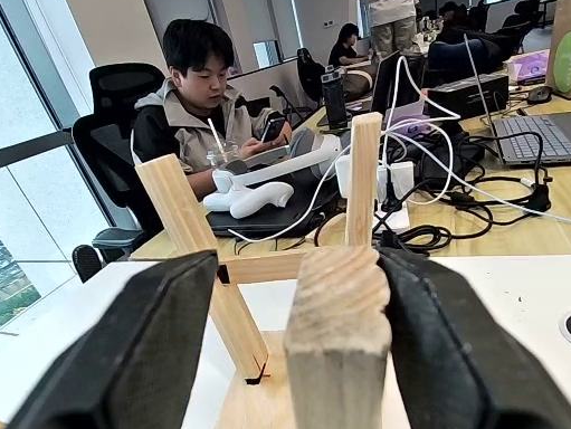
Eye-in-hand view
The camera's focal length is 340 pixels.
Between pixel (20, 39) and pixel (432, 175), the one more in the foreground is pixel (432, 175).
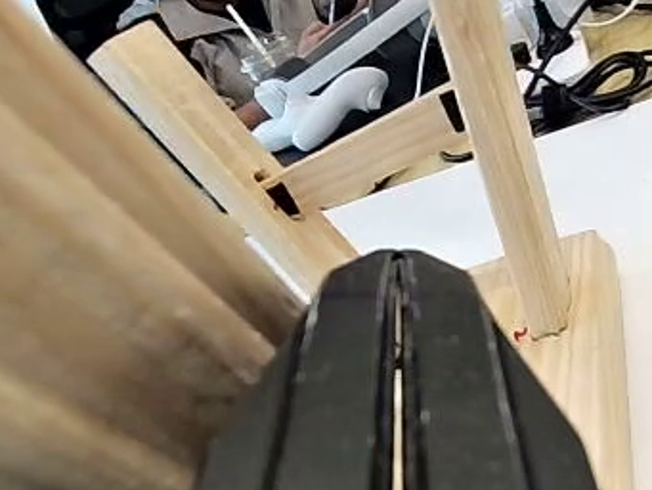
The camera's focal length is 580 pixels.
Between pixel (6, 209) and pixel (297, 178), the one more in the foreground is pixel (6, 209).
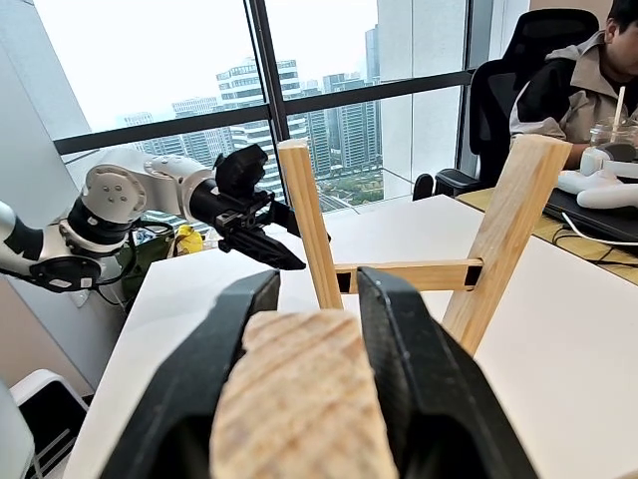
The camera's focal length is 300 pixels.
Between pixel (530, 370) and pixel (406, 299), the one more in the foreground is pixel (406, 299).
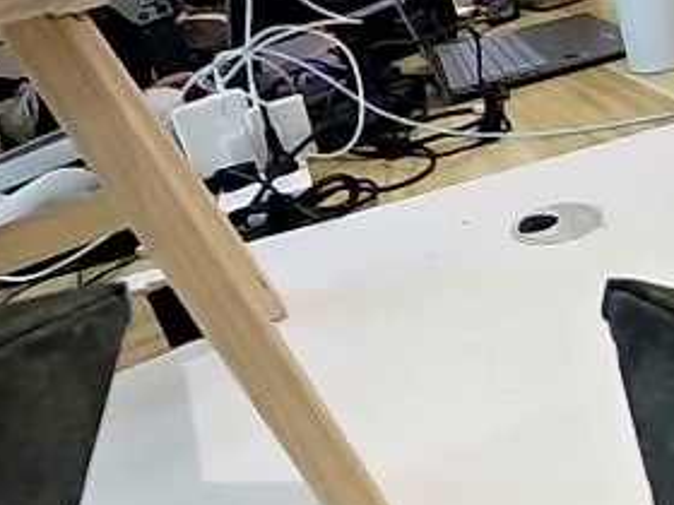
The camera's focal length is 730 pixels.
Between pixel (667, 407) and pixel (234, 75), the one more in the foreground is pixel (667, 407).
